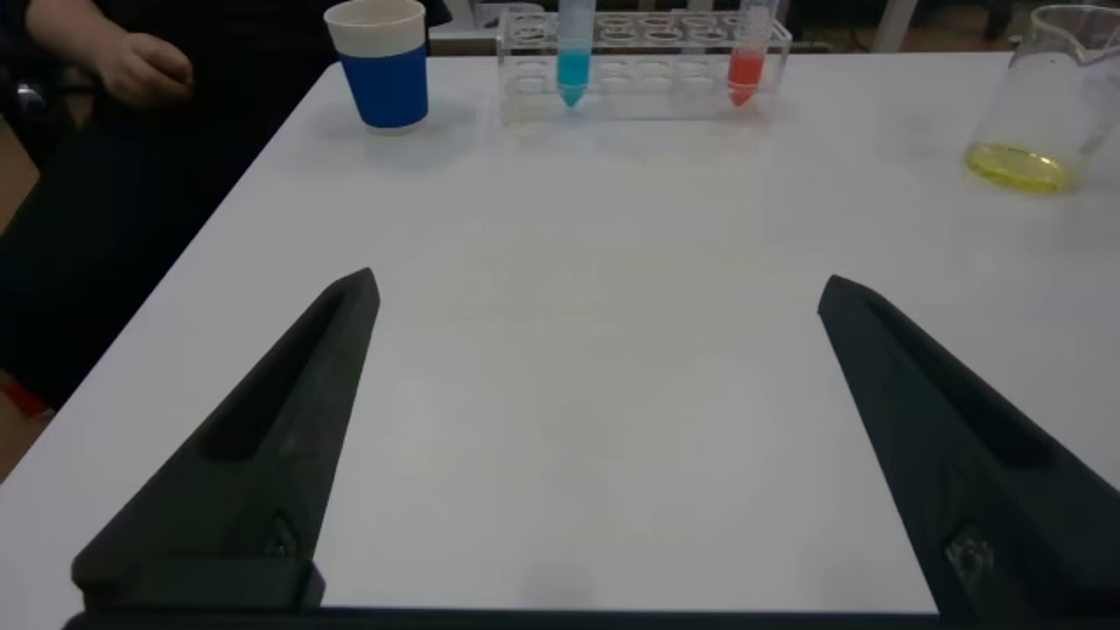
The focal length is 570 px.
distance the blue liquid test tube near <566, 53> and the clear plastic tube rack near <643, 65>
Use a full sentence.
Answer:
From the blue liquid test tube near <566, 53> to the clear plastic tube rack near <643, 65> it is 14.5 centimeters.
